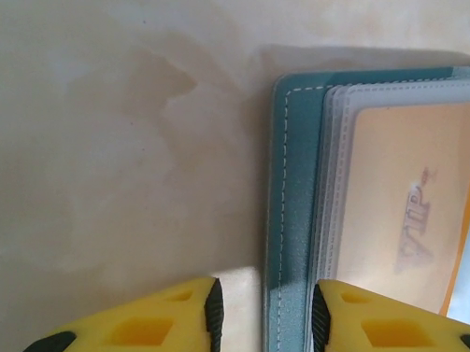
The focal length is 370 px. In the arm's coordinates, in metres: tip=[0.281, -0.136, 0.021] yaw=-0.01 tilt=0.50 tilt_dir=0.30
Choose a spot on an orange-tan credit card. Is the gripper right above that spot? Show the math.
Orange-tan credit card: at (411, 205)
Going straight down, the gripper lands at: (252, 277)
Gap right in the image ~ 0.047 m
Gap up in the image ~ 0.016 m
Image right, in the arm's axes = (cos(yaw), sin(yaw)) = (cos(-0.01), sin(-0.01)) = (1.000, -0.010)
Image up, in the arm's axes = (-sin(yaw), cos(yaw)) = (0.010, 1.000)
Move = gap right * image right + gap up * image up = 0.047 * (1.000, -0.010) + 0.016 * (0.010, 1.000) = (0.047, 0.016) m
Goal = tip + move = (0.281, -0.136) + (0.047, 0.016) = (0.328, -0.120) m
Length of the move = sqrt(0.047**2 + 0.016**2) = 0.050 m
Lined up (within 0.02 m)? 0.050 >= 0.02, so no
